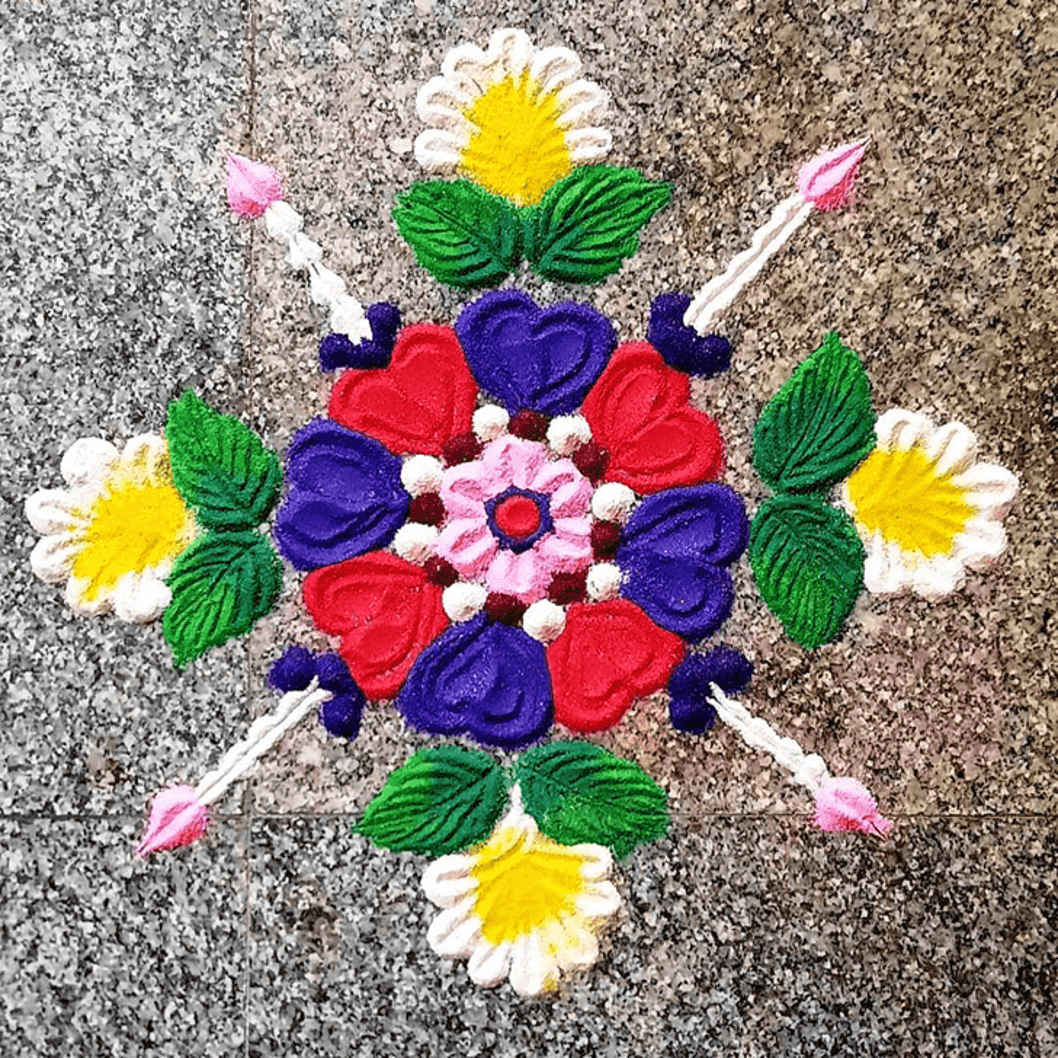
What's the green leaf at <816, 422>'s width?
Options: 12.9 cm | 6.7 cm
6.7 cm
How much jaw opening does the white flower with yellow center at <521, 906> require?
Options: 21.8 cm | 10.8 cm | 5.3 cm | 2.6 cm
10.8 cm
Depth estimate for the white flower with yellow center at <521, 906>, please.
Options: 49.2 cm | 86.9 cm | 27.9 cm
86.9 cm
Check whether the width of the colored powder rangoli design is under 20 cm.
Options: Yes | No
No
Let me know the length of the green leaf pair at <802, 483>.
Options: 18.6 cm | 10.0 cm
18.6 cm
